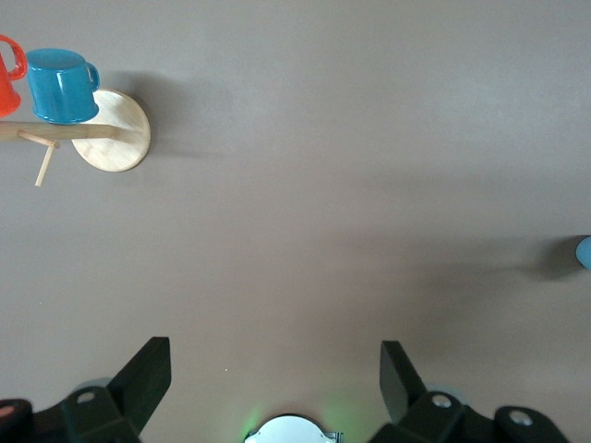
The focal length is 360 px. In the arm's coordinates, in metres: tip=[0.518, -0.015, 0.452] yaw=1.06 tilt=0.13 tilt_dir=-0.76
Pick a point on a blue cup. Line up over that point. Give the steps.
Blue cup: at (65, 80)
Going straight down, the gripper lands at: (300, 205)
Gap right in the image: about -0.277 m
Gap up in the image: about 0.183 m
Image right, in the arm's axes = (cos(yaw), sin(yaw)) = (cos(1.06), sin(1.06)) = (0.489, 0.872)
Image up, in the arm's axes = (-sin(yaw), cos(yaw)) = (-0.872, 0.489)
Move = gap right * image right + gap up * image up = -0.277 * (0.489, 0.872) + 0.183 * (-0.872, 0.489) = (-0.295, -0.152) m
Target = tip + move = (0.518, -0.015) + (-0.295, -0.152) = (0.223, -0.167) m
Length of the move = sqrt((-0.295)^2 + (-0.152)^2) = 0.332 m
Lined up to begin with (within 0.02 m)? 0.332 >= 0.02, so no
